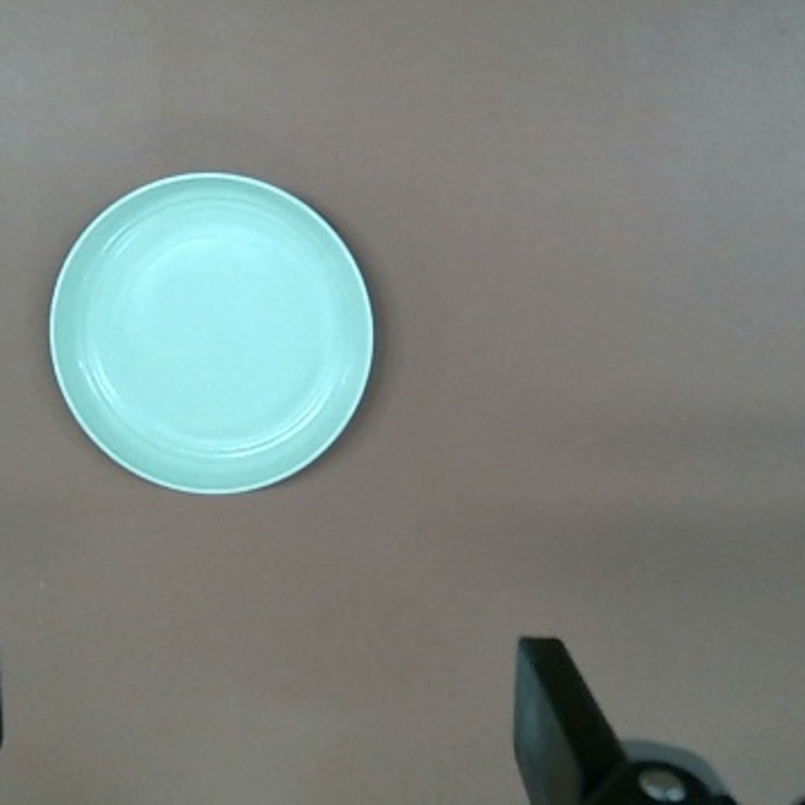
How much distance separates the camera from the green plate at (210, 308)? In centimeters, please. I'd say 55.6 cm.
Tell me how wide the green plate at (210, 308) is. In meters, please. My estimate is 0.198 m.
